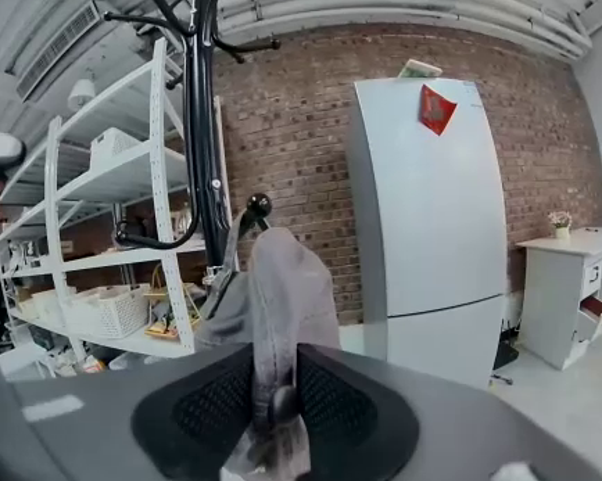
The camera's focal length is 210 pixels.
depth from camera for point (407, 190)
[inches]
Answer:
25.2 inches.
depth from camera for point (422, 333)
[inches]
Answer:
26.1 inches.
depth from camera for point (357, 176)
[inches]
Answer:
36.7 inches.
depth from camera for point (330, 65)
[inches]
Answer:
46.8 inches.
